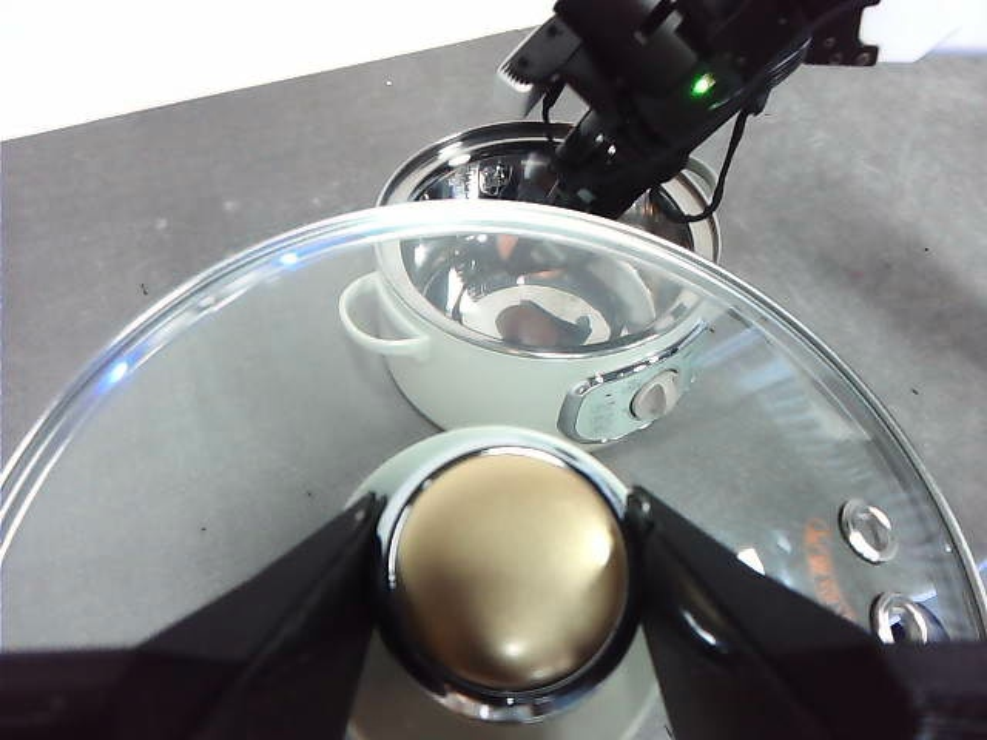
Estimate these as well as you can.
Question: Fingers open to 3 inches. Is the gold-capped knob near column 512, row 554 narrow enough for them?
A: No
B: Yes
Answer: B: Yes

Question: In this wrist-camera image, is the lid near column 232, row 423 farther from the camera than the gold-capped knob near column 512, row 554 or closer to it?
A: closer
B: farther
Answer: B: farther

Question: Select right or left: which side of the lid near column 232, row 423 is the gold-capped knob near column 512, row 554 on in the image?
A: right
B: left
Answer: A: right

